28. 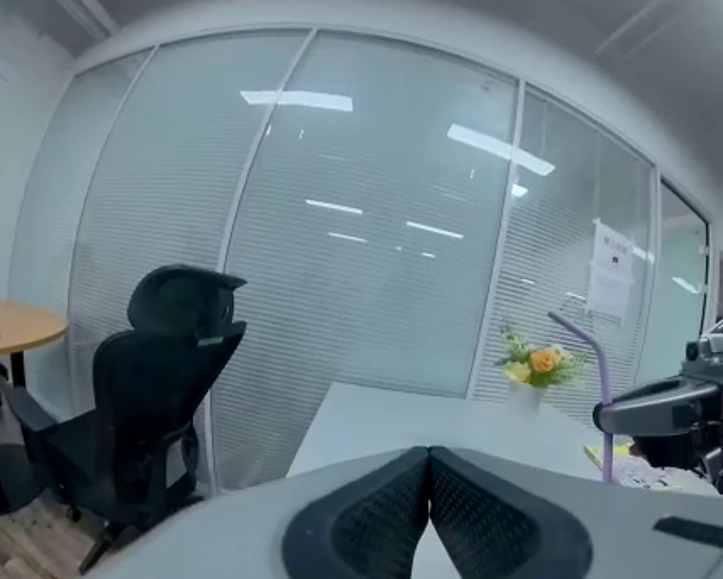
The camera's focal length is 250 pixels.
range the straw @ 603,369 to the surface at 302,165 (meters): 1.17
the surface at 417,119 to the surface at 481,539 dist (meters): 1.31
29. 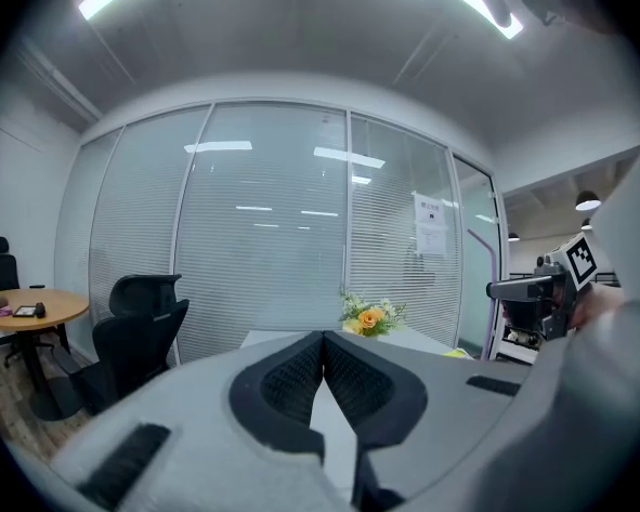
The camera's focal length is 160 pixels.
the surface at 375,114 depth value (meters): 1.10
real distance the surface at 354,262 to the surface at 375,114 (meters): 1.30
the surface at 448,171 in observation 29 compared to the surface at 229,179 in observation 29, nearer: surface at 229,179 in observation 29
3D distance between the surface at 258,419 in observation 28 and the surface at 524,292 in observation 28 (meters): 1.27
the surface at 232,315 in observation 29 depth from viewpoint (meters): 0.88
